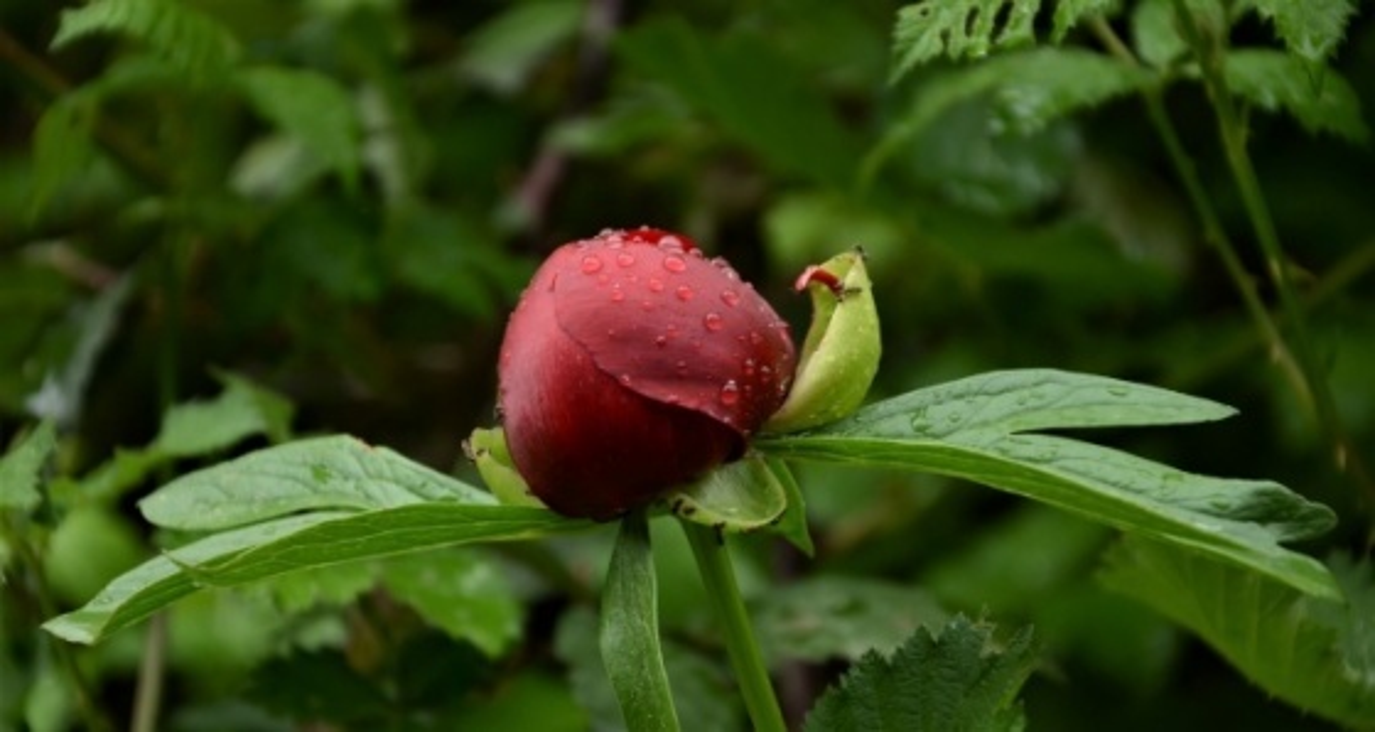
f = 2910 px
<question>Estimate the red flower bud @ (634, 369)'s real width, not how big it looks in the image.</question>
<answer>approximately 4.9 cm</answer>
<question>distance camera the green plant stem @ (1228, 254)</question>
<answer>approximately 61.4 cm</answer>
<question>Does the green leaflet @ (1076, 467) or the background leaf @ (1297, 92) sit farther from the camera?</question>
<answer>the background leaf</answer>
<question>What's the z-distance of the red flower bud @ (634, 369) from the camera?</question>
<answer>approximately 47.8 cm</answer>
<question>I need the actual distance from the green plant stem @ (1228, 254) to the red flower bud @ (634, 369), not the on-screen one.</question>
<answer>approximately 18.4 cm</answer>
